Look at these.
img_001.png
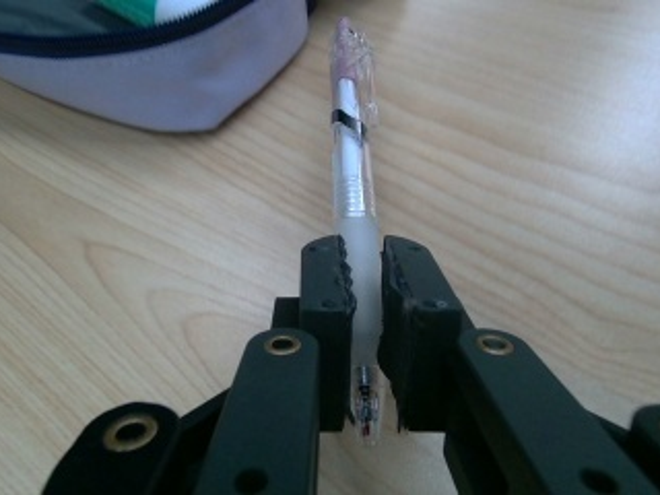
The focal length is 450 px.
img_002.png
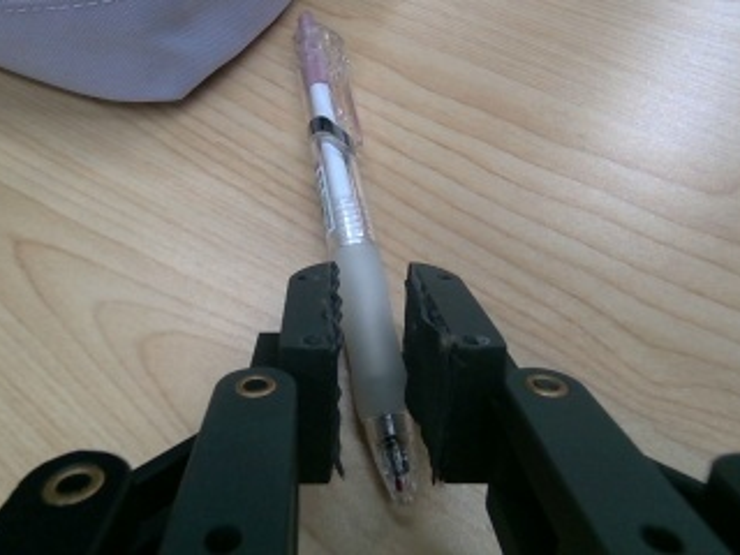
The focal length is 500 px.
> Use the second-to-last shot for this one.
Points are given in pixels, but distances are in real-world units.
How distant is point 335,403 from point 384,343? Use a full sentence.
Point 384,343 and point 335,403 are 0.7 inches apart.
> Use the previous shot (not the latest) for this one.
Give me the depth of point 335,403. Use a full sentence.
Point 335,403 is at a depth of 3.0 inches.
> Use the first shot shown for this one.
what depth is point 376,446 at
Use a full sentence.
In camera coordinates, point 376,446 has a depth of 4.0 inches.
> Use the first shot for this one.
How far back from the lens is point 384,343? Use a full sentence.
The camera is separated from point 384,343 by 3.5 inches.
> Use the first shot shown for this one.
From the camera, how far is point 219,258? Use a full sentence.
Along the camera's viewing axis, point 219,258 is 5.5 inches out.
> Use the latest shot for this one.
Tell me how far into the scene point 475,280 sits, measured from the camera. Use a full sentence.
From the lens, point 475,280 is about 4.9 inches away.
